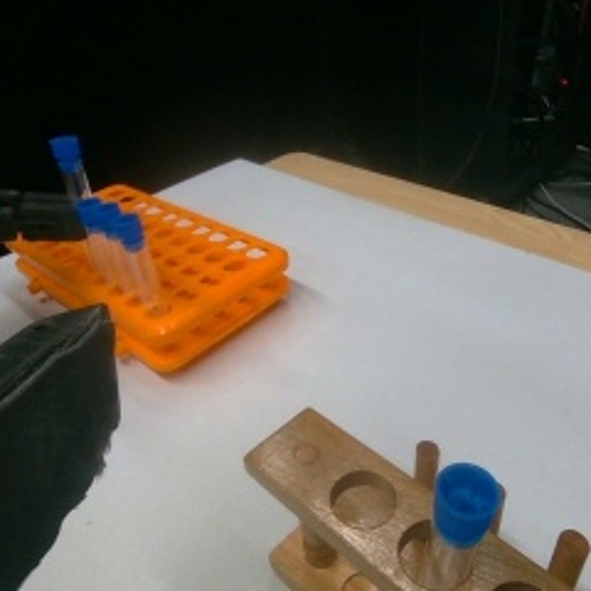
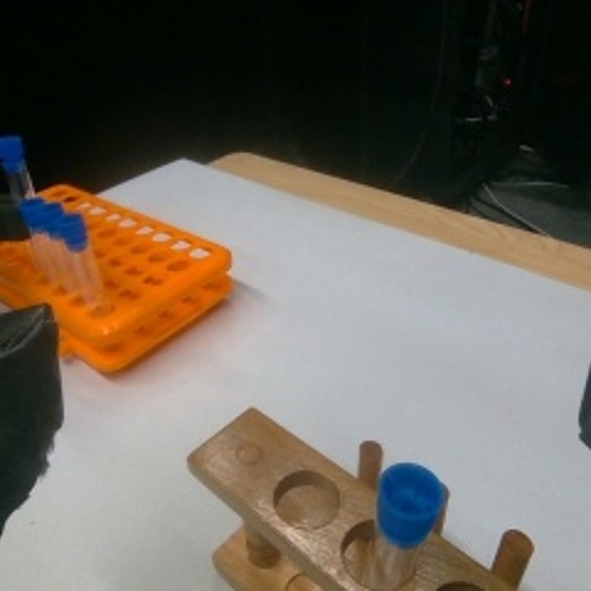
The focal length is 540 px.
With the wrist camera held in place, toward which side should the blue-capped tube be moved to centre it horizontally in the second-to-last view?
right
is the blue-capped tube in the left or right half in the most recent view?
left
